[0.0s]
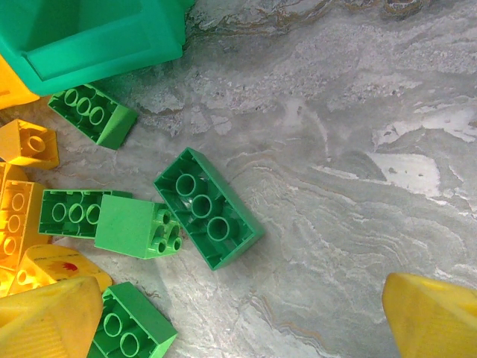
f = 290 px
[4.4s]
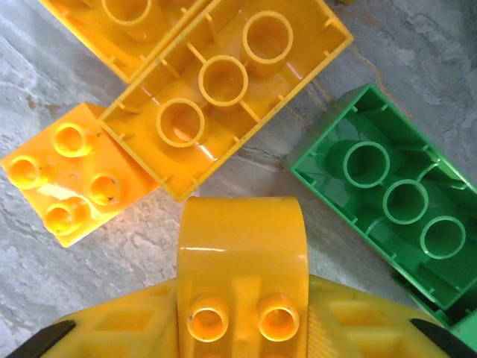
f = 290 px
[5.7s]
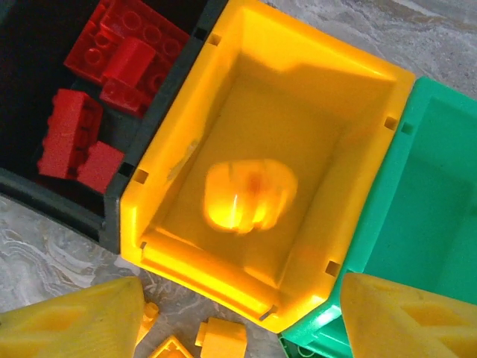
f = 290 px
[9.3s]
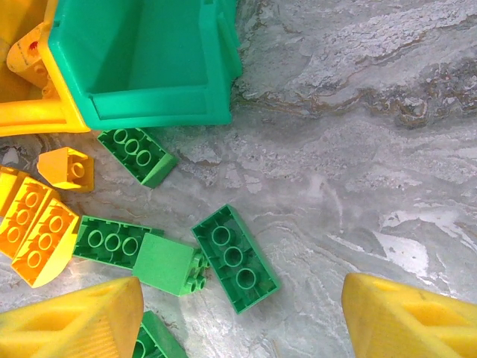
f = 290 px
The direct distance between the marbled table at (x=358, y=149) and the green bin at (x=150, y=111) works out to 15.5 cm.
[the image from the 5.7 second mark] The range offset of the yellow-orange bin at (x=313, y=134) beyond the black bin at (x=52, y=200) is 4.5 cm.
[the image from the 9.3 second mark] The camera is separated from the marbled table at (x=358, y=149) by 20.8 cm.
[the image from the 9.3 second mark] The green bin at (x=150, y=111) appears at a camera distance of 21.8 cm.
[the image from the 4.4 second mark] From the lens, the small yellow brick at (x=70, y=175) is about 8.3 cm away.
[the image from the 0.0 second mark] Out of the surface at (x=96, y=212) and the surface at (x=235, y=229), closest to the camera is the surface at (x=235, y=229).
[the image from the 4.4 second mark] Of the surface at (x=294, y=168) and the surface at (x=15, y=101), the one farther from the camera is the surface at (x=15, y=101).
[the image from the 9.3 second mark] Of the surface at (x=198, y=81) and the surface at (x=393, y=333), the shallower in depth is the surface at (x=393, y=333).
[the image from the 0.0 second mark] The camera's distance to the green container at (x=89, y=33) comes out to 17.9 cm.
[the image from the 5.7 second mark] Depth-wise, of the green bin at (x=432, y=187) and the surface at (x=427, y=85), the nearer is the surface at (x=427, y=85).
